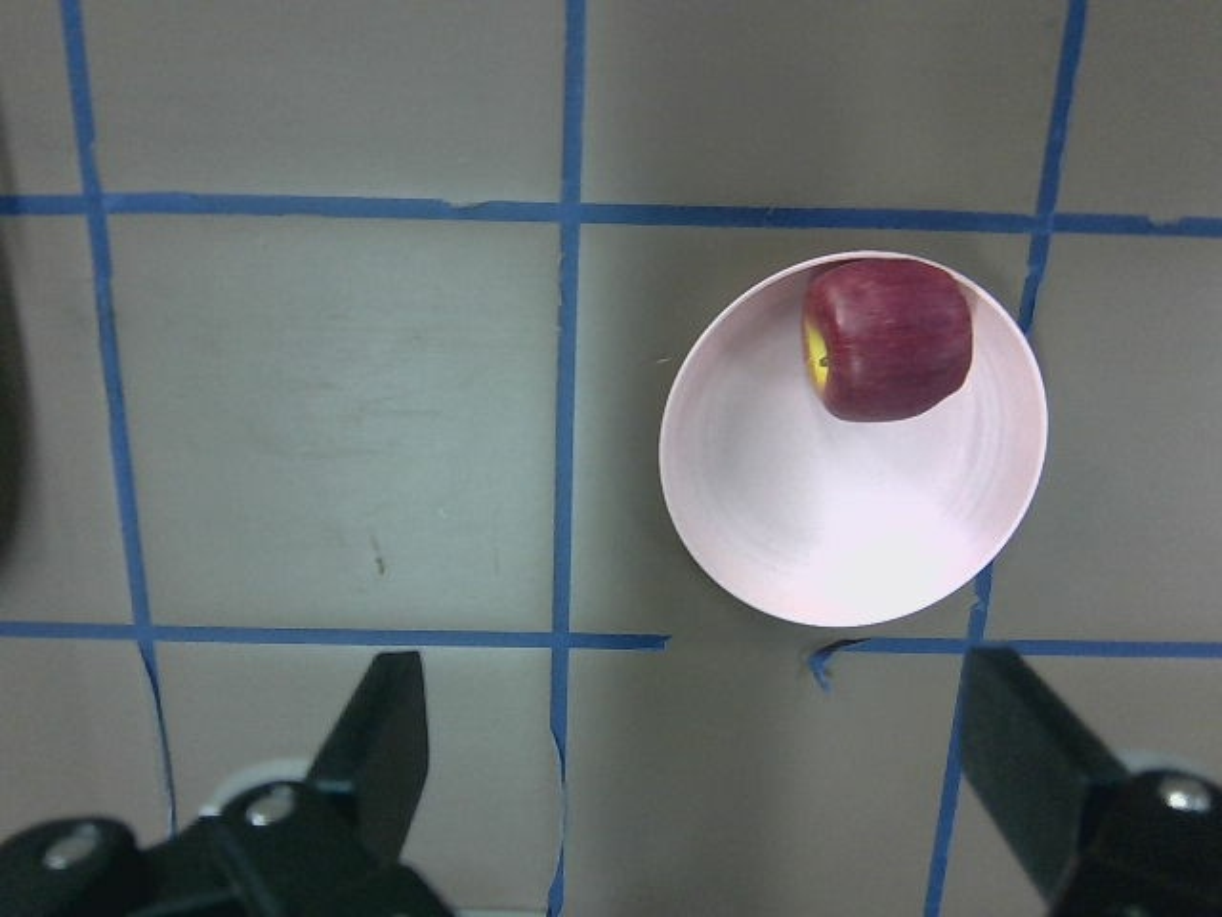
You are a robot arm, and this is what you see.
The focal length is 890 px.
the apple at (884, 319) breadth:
2.9 inches
